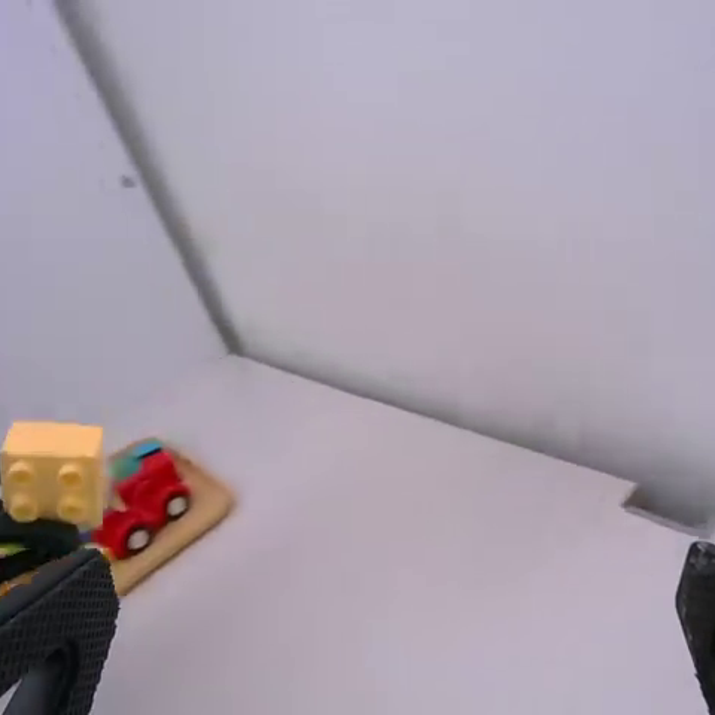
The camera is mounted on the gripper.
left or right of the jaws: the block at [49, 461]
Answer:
Left, as far as I can tell.
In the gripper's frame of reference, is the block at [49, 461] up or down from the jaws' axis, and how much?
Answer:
It's 5.4 cm down in the gripper's frame.
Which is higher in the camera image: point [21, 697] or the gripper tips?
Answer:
In the camera image, the gripper tips appear higher than point [21, 697].
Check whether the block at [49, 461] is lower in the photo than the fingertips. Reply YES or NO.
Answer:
NO.
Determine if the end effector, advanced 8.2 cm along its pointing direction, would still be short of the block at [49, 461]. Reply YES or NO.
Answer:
YES
